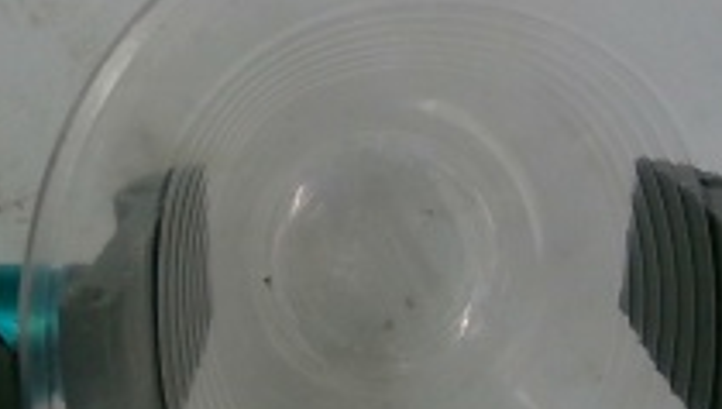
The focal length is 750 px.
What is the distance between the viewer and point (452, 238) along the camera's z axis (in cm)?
16.3

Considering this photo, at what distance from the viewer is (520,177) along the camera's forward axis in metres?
0.167

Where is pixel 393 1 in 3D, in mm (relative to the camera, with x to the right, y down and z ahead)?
(7, -47, 172)

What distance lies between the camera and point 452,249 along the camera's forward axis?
162 mm

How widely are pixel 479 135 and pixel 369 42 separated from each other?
0.033 metres

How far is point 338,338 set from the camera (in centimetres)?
15.6

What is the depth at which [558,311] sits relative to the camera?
161 mm

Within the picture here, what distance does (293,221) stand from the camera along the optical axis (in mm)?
162

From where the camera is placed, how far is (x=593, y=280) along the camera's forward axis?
0.534 ft

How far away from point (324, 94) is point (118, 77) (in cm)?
4.6

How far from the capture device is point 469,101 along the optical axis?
17.0 centimetres

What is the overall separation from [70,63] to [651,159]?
13.3 cm

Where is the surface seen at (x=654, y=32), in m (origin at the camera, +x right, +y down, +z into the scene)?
(0.070, -0.041, 0.178)

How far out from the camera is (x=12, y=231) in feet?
0.518

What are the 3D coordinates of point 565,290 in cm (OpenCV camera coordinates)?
(4.4, 1.8, 16.2)

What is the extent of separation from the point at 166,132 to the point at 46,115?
0.027m

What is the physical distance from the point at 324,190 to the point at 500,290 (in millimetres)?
43

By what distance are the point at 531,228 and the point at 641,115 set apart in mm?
39
